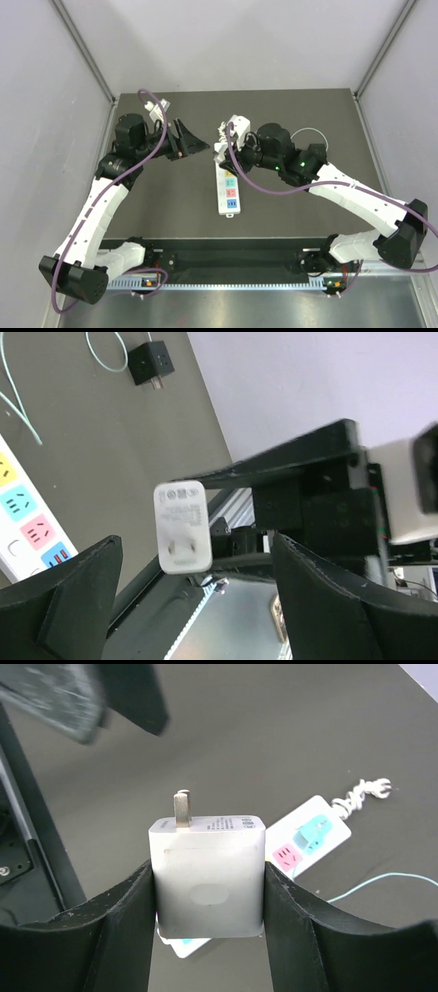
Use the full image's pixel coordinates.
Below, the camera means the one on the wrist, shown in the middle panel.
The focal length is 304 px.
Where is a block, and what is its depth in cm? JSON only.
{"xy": [184, 525], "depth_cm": 18.1}
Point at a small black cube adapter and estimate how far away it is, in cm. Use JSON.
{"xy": [151, 362], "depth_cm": 53.8}
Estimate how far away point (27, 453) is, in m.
0.392
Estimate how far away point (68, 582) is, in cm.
8.9
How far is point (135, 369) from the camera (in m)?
0.559
